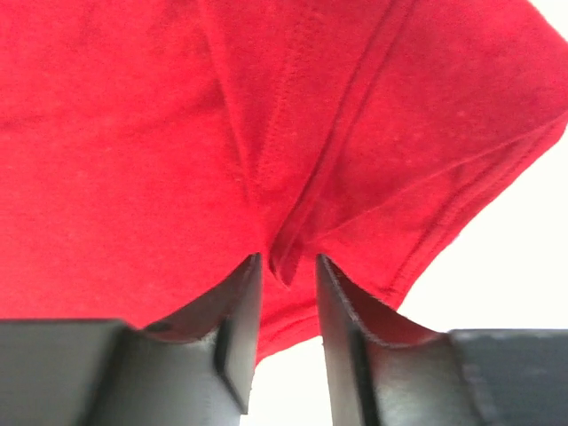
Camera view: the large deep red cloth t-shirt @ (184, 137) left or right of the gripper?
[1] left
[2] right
1
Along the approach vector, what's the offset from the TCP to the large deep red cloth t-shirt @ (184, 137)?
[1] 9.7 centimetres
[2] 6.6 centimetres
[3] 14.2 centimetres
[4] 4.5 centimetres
4
